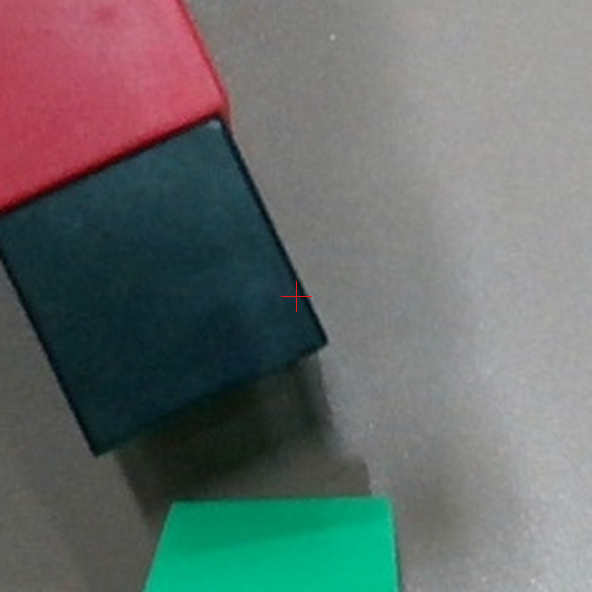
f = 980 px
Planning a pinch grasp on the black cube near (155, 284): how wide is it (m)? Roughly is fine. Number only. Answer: 0.03
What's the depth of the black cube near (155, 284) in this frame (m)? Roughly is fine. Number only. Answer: 0.13
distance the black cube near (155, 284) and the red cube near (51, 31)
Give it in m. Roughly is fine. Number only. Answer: 0.03
